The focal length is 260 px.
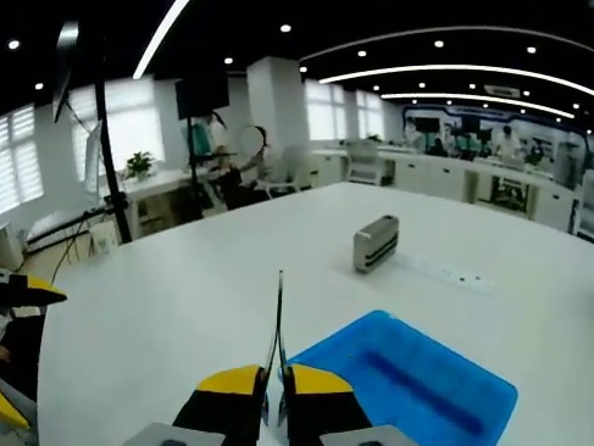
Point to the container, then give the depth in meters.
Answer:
(415, 394), 0.180 meters

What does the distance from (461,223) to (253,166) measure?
6.667 feet

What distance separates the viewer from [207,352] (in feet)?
0.818

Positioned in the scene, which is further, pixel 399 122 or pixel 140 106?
pixel 399 122

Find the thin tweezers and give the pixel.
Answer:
(278,321)

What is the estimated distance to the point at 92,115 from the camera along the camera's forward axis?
2.876m

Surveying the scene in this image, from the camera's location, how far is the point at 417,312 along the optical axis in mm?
297

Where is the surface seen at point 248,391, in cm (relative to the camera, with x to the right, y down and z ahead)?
(-1.5, 5.6, 7.1)

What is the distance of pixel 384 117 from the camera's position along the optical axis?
5822mm

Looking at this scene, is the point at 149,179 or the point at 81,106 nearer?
the point at 149,179

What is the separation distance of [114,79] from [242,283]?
15.051ft

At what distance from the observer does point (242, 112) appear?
15.074 ft

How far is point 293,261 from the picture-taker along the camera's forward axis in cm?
45.9

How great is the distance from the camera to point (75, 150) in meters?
2.819

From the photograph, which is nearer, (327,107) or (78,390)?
(78,390)

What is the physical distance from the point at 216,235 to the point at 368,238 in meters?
0.376

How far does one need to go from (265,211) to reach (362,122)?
239.83 inches

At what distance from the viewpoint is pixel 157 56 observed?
304.9 centimetres

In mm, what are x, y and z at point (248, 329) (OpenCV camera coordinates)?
(-58, 129, 289)
